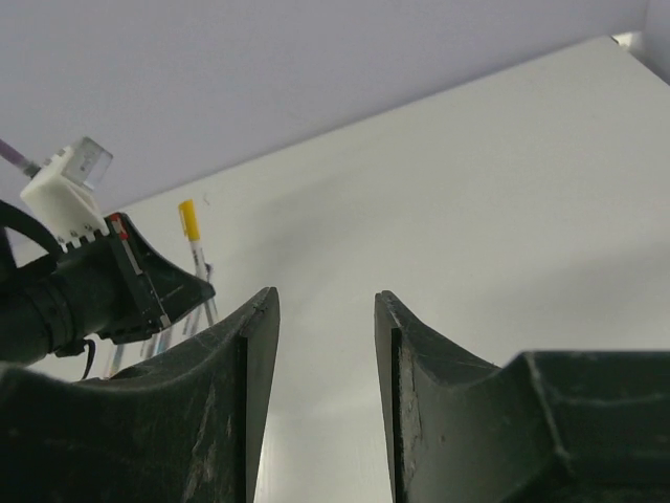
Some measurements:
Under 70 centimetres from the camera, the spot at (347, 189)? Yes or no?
Yes
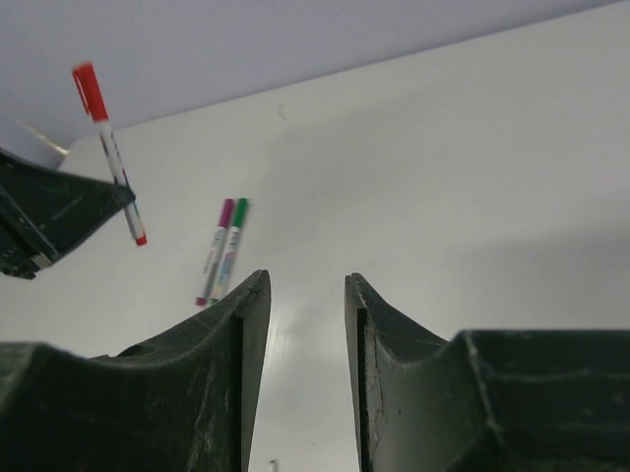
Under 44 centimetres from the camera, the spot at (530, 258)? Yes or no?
Yes
